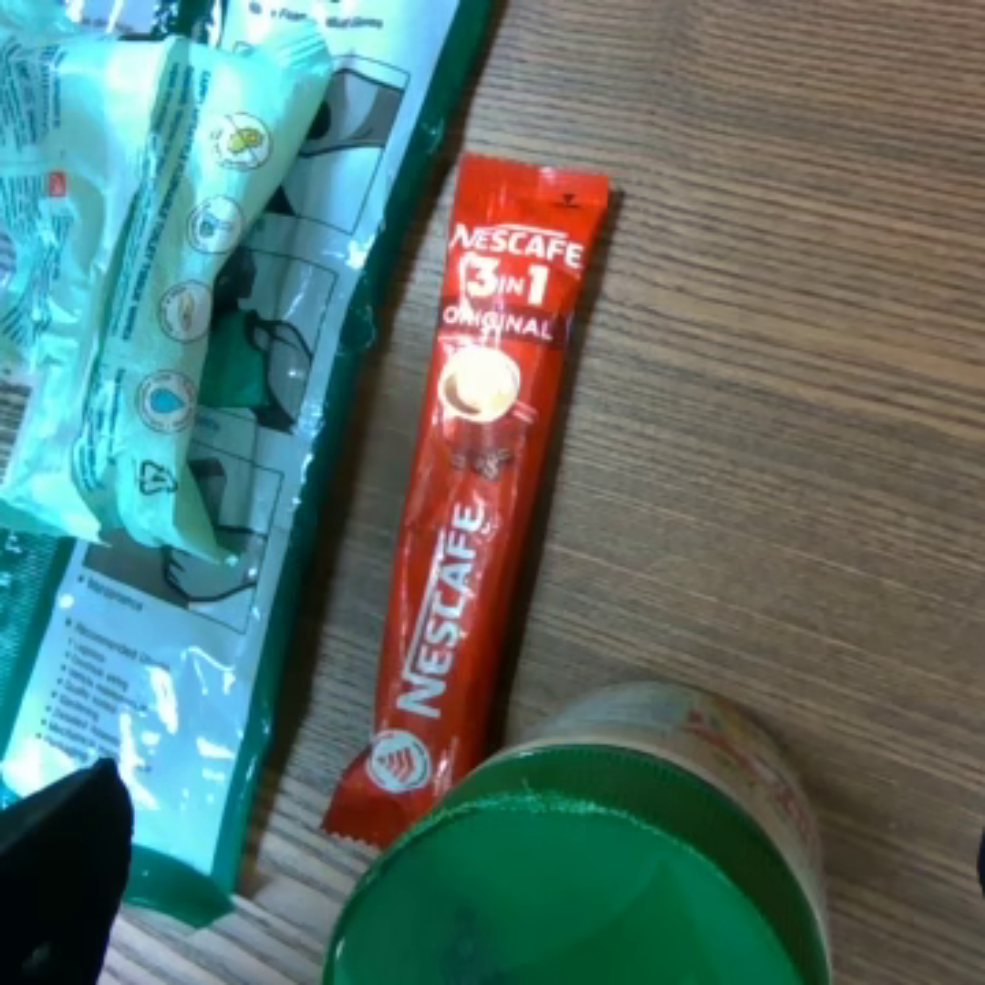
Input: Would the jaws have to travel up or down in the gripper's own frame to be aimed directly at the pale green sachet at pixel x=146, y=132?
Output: up
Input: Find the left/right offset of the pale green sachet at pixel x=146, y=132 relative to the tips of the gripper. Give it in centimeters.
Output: left 8.5 centimeters
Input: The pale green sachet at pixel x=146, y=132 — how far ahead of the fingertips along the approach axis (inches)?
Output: ~4.9 inches
